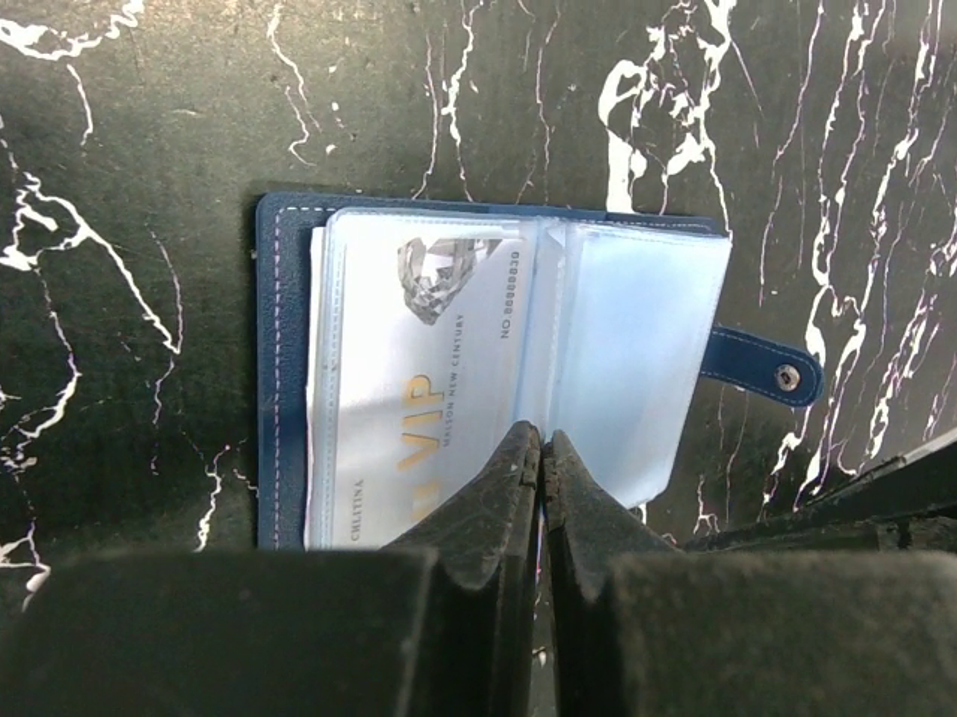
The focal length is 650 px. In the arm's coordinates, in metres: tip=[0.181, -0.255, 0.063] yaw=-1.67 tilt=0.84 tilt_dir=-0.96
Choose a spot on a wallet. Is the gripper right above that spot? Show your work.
Wallet: pixel (461, 317)
Spot straight below the gripper: (444, 388)
Offset right in the image ~ 0.006 m
Offset up in the image ~ 0.019 m
Image right, in the arm's axes = (cos(yaw), sin(yaw)) = (cos(-1.67), sin(-1.67)) = (-0.099, -0.995)
Image up, in the arm's axes = (-sin(yaw), cos(yaw)) = (0.995, -0.099)
Move = offset right * image right + offset up * image up = 0.006 * (-0.099, -0.995) + 0.019 * (0.995, -0.099) = (0.018, -0.008) m
New position = tip + move = (0.181, -0.255) + (0.018, -0.008) = (0.199, -0.263) m
Length of the move = sqrt(0.018**2 + (-0.008)**2) = 0.01970 m
Lined up (within 0.02 m)? 0.01970 < 0.02, so yes
